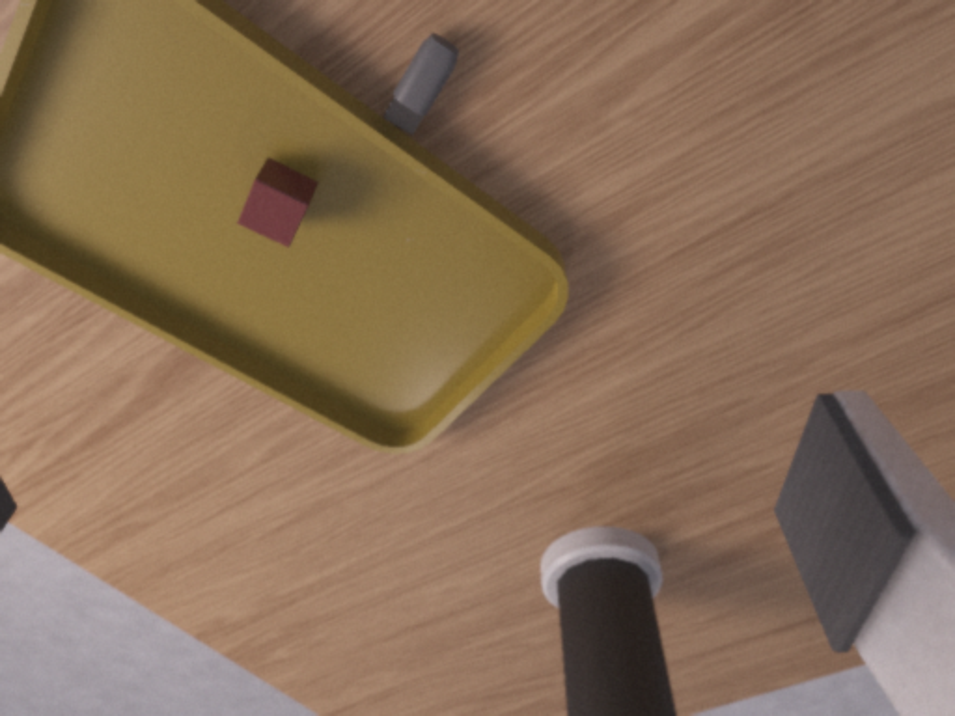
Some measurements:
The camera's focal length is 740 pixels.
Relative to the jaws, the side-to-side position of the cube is 8.5 cm to the left.
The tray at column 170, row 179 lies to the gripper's left.
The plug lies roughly 27.8 cm from the fingertips.
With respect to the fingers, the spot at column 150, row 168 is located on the left.
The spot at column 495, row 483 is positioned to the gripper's right.
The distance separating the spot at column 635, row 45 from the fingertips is 30.2 cm.
